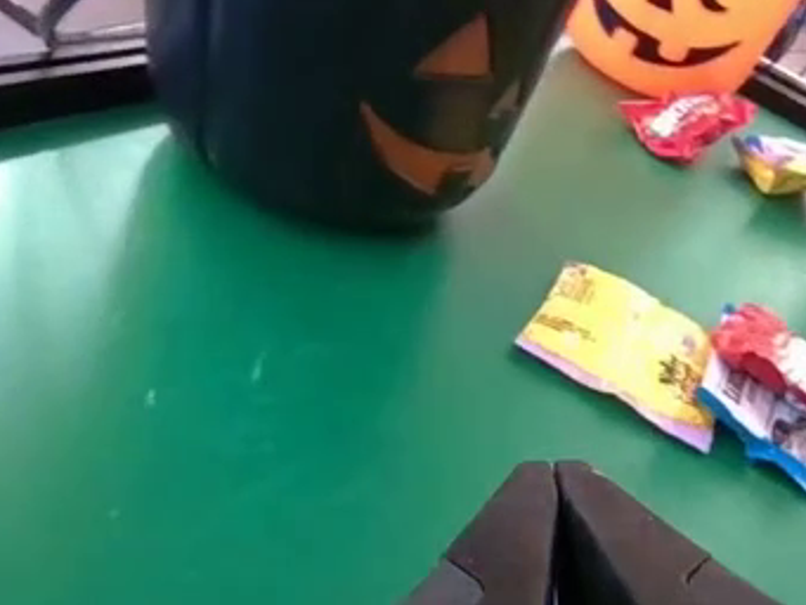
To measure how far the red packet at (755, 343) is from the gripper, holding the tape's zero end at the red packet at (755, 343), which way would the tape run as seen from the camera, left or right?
left
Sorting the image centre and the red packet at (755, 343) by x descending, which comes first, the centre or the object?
the object
